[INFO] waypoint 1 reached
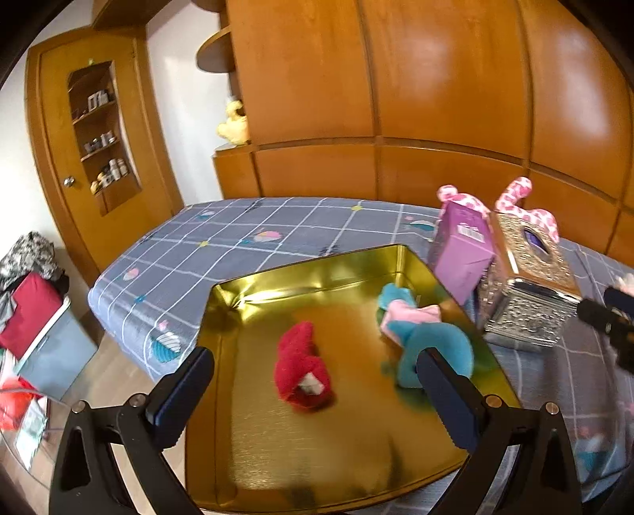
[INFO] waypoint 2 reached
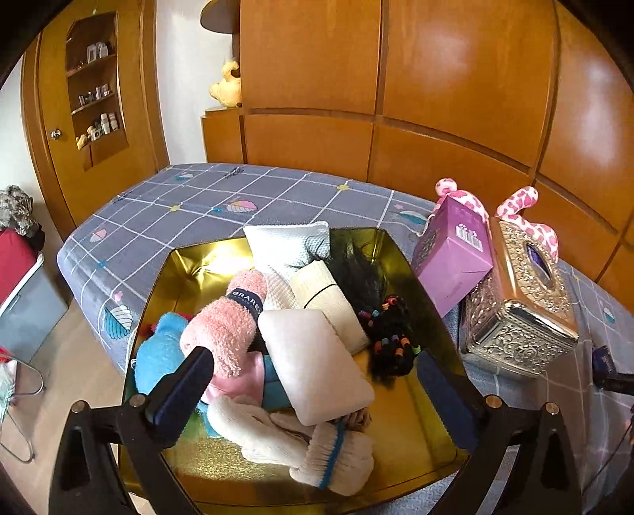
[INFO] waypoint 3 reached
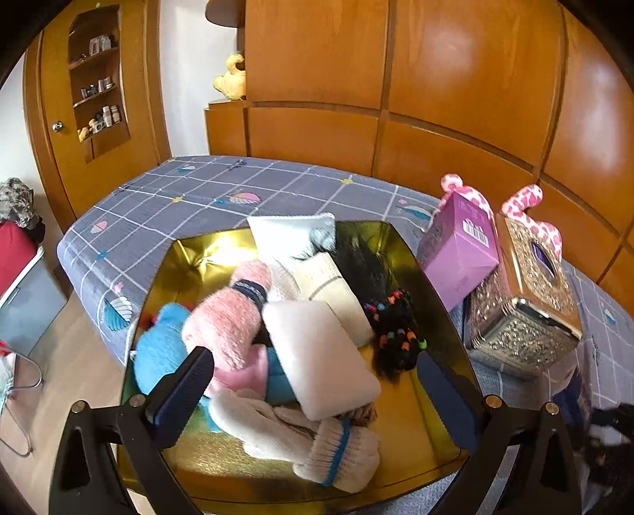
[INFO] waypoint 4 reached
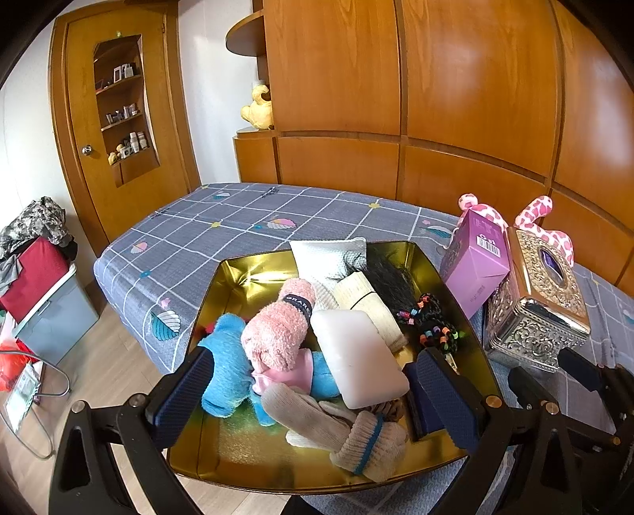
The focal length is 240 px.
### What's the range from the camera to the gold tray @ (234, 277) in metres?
Roughly 0.339 m

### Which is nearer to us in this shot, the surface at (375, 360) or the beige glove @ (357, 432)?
The beige glove @ (357, 432)

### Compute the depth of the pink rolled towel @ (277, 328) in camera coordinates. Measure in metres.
Roughly 0.191 m

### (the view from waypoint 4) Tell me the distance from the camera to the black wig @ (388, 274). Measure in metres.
Roughly 0.290 m

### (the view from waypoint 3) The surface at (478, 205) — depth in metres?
Roughly 0.278 m

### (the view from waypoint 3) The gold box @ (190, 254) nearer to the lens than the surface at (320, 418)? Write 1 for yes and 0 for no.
0

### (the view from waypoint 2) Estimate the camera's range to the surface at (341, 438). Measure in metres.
Roughly 0.140 m

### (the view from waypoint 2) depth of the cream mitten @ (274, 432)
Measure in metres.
Roughly 0.136 m

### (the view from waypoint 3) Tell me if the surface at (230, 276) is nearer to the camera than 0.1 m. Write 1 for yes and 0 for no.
0

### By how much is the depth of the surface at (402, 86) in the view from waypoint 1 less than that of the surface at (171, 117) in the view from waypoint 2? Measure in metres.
0.841 m

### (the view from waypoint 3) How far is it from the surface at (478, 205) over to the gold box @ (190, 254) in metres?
Roughly 0.398 m

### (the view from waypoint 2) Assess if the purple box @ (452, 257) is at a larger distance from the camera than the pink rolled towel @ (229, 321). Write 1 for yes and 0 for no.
1

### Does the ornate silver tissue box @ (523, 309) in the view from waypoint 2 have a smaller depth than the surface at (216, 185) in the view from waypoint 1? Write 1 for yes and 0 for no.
1

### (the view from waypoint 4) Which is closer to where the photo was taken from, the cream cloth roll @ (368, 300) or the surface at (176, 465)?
The surface at (176, 465)

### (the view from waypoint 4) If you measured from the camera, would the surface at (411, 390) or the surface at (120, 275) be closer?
The surface at (411, 390)

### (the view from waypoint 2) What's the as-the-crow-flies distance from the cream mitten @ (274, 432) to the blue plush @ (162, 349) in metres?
Roughly 0.100 m

